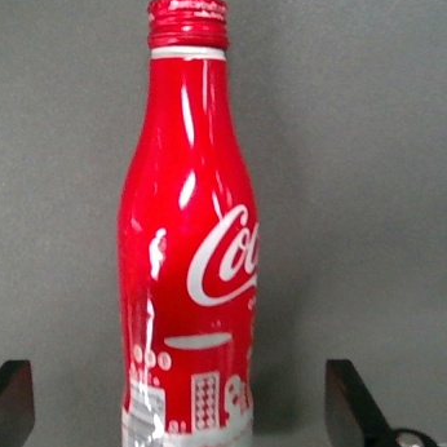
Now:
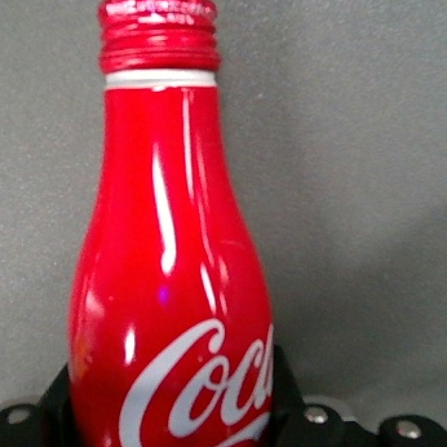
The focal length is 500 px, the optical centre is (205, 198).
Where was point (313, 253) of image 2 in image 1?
[263, 183]
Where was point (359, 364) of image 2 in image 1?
[294, 265]
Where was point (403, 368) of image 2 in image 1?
[325, 268]
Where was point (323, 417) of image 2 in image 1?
on the gripper
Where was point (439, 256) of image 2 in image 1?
[351, 186]
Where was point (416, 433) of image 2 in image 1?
on the gripper
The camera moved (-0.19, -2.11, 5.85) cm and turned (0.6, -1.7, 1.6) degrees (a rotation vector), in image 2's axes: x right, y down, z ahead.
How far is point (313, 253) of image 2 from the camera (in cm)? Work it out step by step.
In image 1: (263, 183)
Lens distortion: small
With the camera's turn undone = (263, 183) rotated by (-0.6, 1.7, -1.6) degrees = (278, 186)
Shift in y = 186 - 253 = -67 px
Pixels from centre = 186 - 198 = -12 px
Depth = (focal length × move down - pixels from centre × move ahead) / shift = (500 × (-2.11) - (-12) × 5.85) / (-67) = (-1055 - (-70.2)) / (-67) = -984.8 / (-67) = 14.7 cm
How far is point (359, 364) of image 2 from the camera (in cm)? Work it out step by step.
In image 1: (294, 265)
Lens distortion: small
With the camera's turn undone = (294, 265) rotated by (-0.6, 1.7, -1.6) degrees = (311, 268)
Shift in y = 268 - 364 = -96 px
Pixels from centre = 268 - 198 = 70 px
Depth = (focal length × move down - pixels from centre × move ahead) / shift = (500 × (-2.11) - 70 × 5.85) / (-96) = (-1055 - 409.5) / (-96) = -1464.5 / (-96) = 15.3 cm
